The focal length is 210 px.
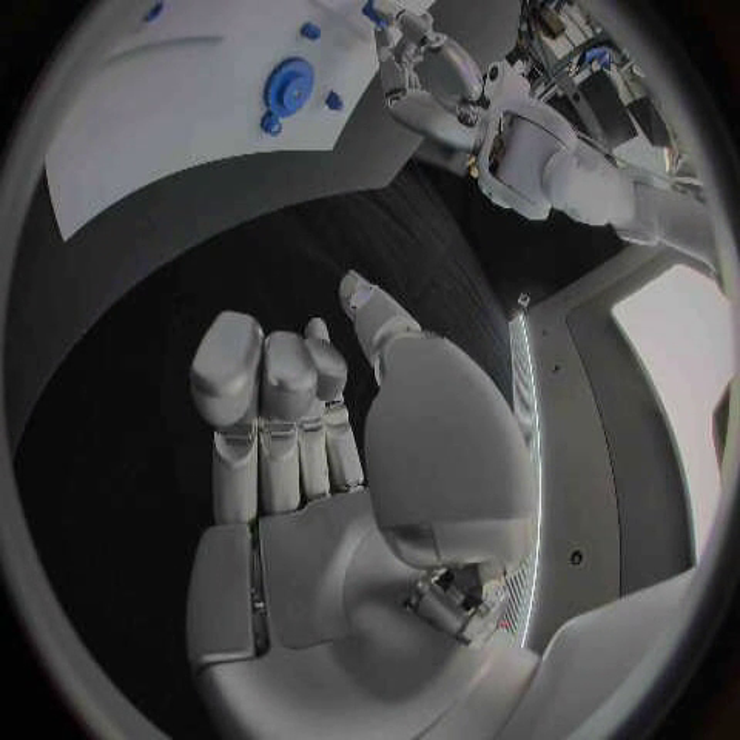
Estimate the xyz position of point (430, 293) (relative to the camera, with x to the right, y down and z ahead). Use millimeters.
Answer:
(455, -412, 1340)

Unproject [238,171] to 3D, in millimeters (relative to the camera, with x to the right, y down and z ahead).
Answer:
(-161, -203, 192)

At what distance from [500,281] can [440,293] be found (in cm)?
164.3

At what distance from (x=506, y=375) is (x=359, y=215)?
75.94 inches

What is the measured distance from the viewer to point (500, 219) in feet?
6.481

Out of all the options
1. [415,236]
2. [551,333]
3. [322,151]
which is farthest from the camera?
[551,333]

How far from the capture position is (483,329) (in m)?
1.792

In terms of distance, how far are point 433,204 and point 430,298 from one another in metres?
1.016

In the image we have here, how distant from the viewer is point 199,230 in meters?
0.209

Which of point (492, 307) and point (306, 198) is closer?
point (306, 198)

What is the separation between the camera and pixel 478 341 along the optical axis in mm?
1670

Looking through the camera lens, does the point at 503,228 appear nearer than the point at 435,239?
No

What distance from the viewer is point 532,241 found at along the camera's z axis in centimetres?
198.1

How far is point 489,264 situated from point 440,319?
5.398 feet

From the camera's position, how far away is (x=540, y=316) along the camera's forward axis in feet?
7.060

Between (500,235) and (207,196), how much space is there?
291.4 centimetres

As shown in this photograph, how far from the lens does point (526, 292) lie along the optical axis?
2.315 metres

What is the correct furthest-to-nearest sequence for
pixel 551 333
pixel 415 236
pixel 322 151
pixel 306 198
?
pixel 551 333, pixel 415 236, pixel 306 198, pixel 322 151

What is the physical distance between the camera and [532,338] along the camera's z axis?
6.837 ft

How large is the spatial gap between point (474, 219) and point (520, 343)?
132.9 cm

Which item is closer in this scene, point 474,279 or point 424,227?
point 424,227

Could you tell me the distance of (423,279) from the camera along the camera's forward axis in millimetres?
1315

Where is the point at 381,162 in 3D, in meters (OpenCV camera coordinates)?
(0.049, -0.461, 0.471)
